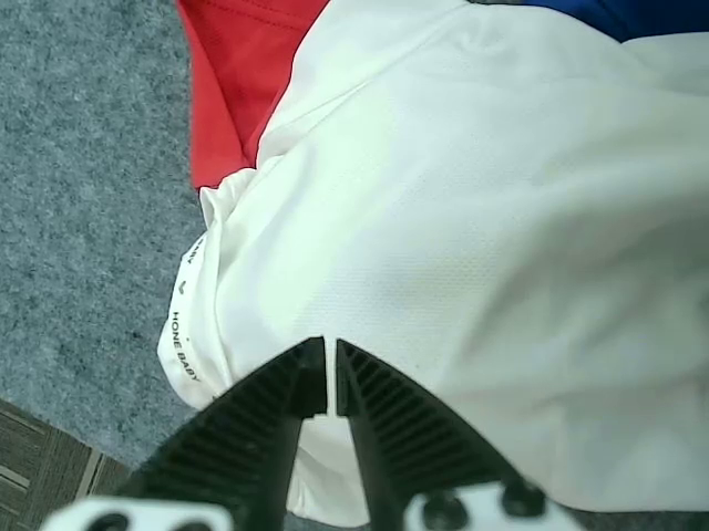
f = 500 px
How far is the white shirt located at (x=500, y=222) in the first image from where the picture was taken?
0.144m
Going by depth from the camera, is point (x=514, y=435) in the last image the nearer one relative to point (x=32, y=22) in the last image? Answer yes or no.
yes
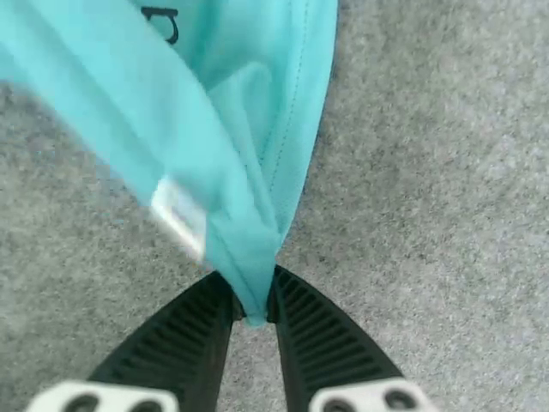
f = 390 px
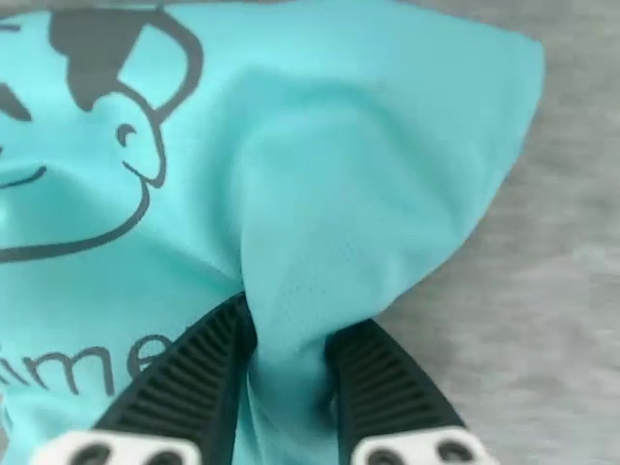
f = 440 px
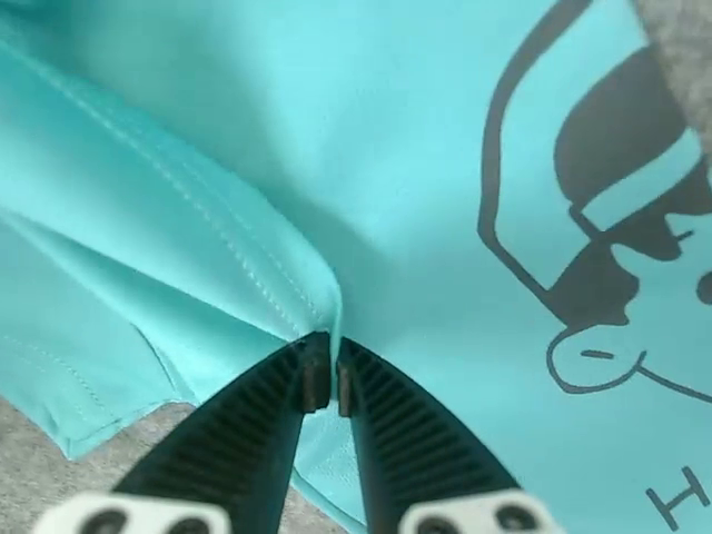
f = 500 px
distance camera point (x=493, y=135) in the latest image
0.116m
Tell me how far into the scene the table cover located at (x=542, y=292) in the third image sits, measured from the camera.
0.158m
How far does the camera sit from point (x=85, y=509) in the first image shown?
0.072m
